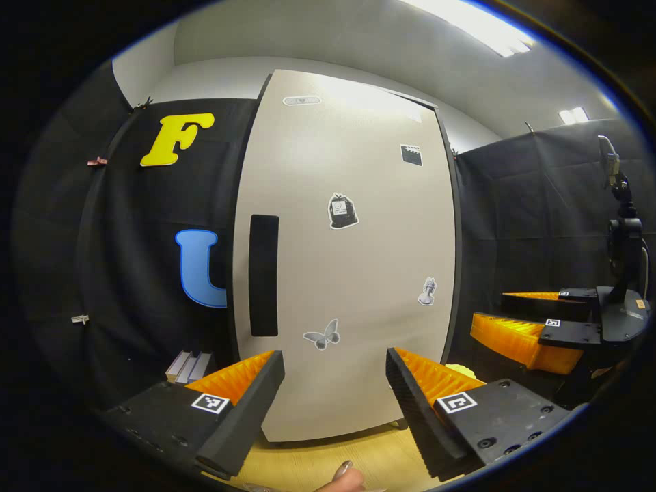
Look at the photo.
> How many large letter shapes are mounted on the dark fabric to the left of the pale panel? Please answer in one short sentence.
There are two large letter shapes on the dark fabric.
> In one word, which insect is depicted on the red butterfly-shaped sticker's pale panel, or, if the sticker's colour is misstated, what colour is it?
Grey
> Depth estimate for the cabinet door at (350, 273), please.
11.6 in
> Estimate depth: the spot at pixel (411, 379).
3.7 in
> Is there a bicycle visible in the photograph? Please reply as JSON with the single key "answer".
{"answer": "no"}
> the depth at the dark vertical handle at (263, 275)?
10.5 in
